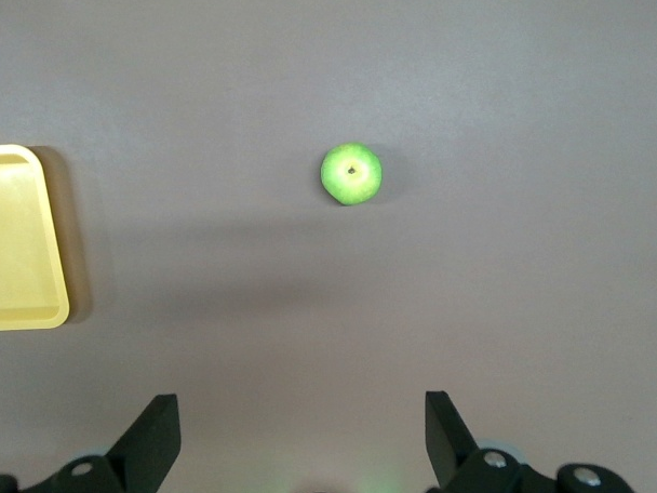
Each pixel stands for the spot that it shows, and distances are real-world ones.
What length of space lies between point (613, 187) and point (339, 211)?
1.216 feet

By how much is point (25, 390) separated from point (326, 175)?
0.60 m

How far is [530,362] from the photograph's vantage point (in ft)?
2.03

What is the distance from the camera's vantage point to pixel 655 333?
0.60 metres

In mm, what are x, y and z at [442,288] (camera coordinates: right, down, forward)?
(164, 60, 600)

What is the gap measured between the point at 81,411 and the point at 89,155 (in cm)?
41.2

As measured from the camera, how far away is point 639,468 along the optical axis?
0.65m

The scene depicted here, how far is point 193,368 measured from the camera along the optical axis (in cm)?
64.7

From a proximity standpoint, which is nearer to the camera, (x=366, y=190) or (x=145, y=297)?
(x=366, y=190)

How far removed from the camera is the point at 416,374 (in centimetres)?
63.2

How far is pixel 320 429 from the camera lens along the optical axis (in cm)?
66.0

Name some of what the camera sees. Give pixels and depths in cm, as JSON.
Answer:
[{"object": "green apple", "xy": [352, 173], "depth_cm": 51.5}]

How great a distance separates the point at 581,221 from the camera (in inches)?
22.43

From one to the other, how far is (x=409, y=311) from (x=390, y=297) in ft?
0.11

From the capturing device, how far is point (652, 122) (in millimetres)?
537

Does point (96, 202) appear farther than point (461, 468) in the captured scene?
Yes

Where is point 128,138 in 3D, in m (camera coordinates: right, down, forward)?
(-0.276, -0.148, 0.575)

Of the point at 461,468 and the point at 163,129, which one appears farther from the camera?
the point at 163,129
